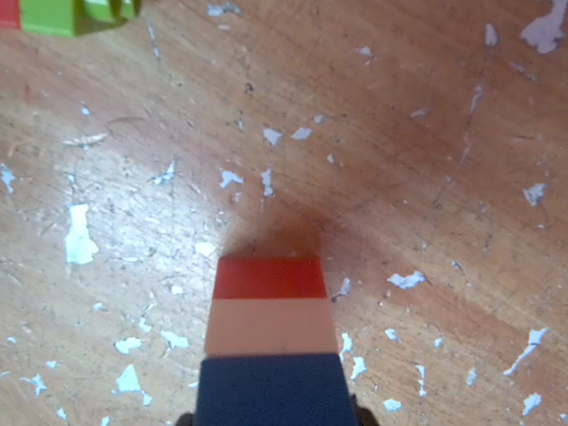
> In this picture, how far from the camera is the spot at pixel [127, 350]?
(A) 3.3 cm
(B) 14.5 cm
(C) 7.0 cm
B
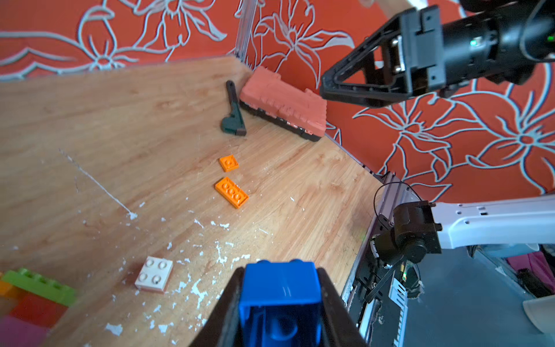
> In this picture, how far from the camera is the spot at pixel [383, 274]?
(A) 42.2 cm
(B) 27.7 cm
A
